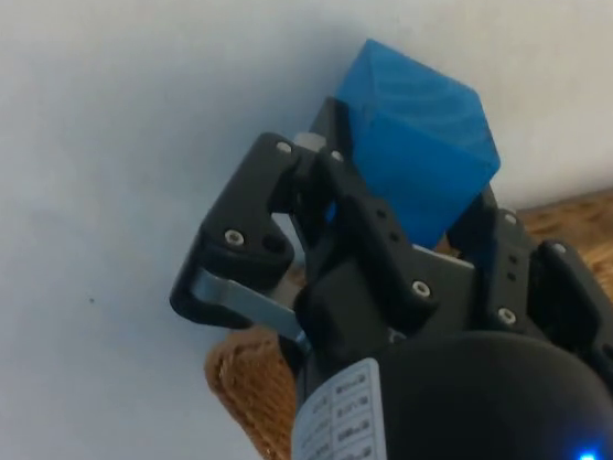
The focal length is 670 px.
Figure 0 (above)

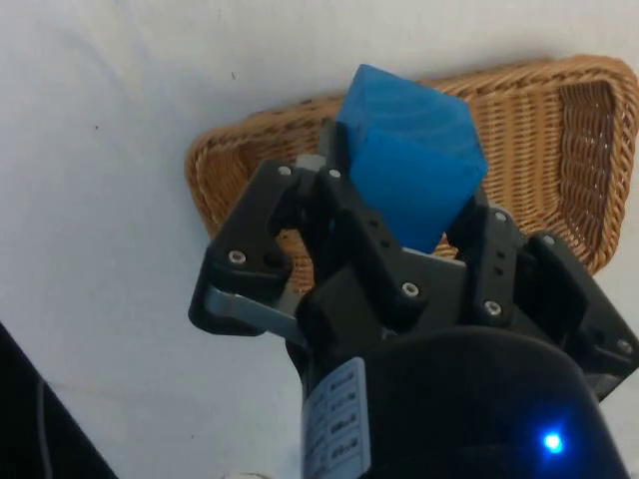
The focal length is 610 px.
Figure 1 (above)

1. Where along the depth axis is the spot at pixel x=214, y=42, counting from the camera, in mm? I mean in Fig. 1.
415
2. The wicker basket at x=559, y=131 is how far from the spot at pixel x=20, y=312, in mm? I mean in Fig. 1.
500
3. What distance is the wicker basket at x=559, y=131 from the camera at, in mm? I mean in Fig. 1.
455
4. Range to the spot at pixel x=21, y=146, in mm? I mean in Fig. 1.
466
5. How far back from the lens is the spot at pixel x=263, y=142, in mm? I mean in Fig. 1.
448
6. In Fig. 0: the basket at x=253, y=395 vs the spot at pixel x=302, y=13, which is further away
basket at x=253, y=395
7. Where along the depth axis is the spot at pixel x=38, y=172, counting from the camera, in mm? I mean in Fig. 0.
336
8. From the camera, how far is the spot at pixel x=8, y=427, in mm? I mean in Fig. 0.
485
